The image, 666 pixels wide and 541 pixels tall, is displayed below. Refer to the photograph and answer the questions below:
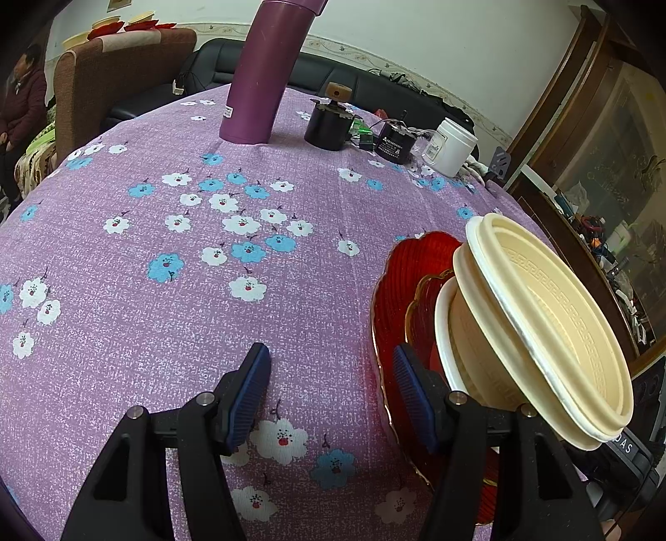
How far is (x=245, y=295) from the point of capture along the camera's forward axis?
14.3cm

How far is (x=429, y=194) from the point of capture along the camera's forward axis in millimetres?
337

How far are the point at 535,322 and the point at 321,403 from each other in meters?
0.103

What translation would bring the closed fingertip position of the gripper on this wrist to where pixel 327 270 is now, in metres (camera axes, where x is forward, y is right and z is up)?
(0.048, -0.003, 0.041)

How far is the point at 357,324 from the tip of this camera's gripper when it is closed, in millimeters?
34

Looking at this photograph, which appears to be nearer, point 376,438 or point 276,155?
point 376,438

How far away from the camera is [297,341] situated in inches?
5.40

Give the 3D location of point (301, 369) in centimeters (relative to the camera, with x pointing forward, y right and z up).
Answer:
(12.8, -1.6, -4.7)

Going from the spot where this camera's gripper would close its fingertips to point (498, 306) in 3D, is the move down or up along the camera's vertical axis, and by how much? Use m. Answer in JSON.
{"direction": "up", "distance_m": 0.026}

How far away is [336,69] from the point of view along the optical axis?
3.439 ft

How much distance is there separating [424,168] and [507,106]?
68.58 inches

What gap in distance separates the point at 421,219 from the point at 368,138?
0.183 metres

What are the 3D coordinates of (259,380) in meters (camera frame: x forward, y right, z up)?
(0.097, -0.030, -0.042)

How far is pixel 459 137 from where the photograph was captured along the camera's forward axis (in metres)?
0.389

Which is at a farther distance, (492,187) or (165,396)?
(492,187)

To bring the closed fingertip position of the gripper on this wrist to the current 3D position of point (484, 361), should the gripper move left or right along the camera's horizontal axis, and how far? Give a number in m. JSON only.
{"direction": "right", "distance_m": 0.060}

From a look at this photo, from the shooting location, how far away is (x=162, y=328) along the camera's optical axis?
0.111m

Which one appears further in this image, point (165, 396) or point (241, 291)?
point (241, 291)

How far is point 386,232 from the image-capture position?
23.8 centimetres

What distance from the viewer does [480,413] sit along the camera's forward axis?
63mm

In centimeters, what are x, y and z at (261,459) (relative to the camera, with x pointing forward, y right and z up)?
(9.1, -3.2, -8.1)

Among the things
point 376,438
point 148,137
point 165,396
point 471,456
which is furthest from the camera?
point 148,137

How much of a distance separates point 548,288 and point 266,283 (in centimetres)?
19.5

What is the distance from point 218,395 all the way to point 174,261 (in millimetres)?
100

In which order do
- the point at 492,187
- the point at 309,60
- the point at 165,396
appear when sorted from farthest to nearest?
the point at 309,60 → the point at 492,187 → the point at 165,396

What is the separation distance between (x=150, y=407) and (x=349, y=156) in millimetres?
330

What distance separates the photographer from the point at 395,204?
27.7cm
